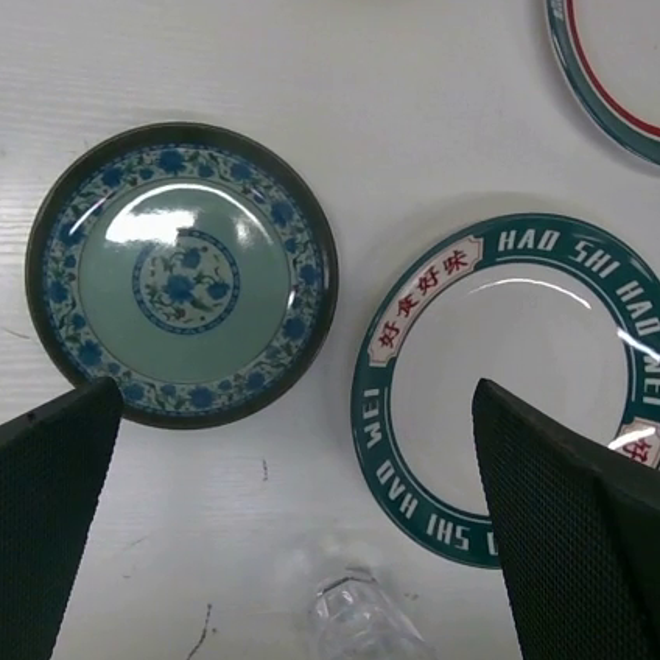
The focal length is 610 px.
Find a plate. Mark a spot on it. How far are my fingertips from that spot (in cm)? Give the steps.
Where the fingertips would meet: pixel (292, 388), depth ≈ 14.9 cm
Plate: pixel (184, 263), depth ≈ 31.0 cm
Forward = object depth − fingertip depth = 31.0 − 14.9 = 16.1 cm
Right of the fingertips ≈ -6.1 cm
Down from the fingertips ≈ -4.5 cm
Total distance = √(forward² + right² + down²) = √(16.1² + (-6.1)² + (-4.5)²) = 17.8 cm
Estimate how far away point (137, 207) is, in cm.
30.2
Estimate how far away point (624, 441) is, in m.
0.361
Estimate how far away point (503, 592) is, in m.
0.370
